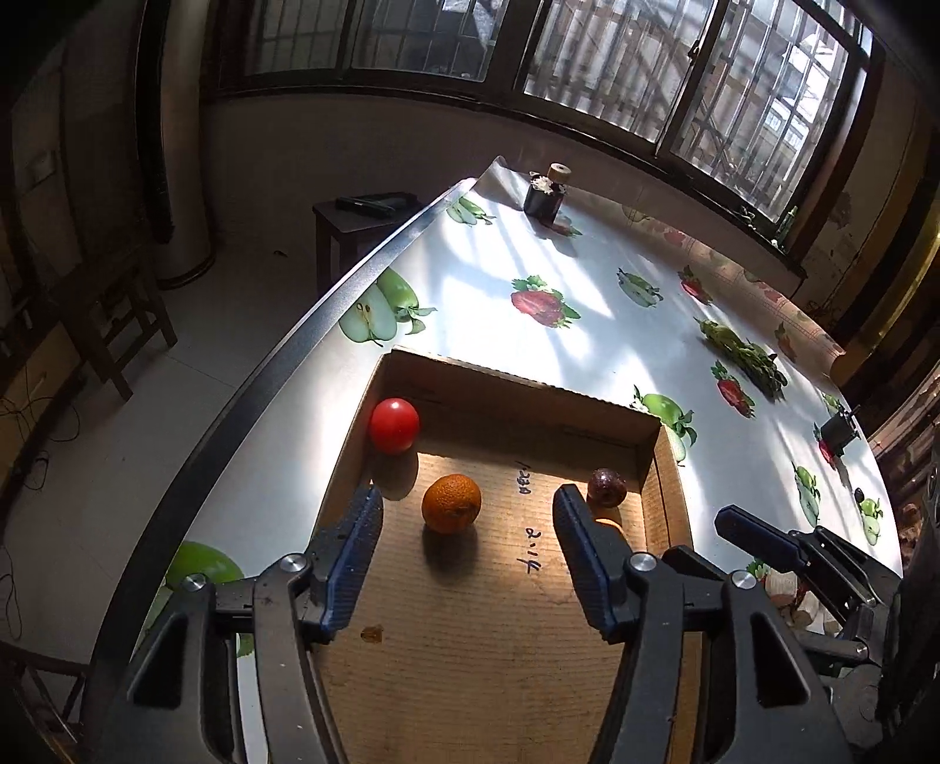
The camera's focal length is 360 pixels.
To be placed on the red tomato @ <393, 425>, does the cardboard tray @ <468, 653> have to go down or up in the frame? up
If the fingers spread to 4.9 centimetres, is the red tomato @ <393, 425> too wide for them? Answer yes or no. no
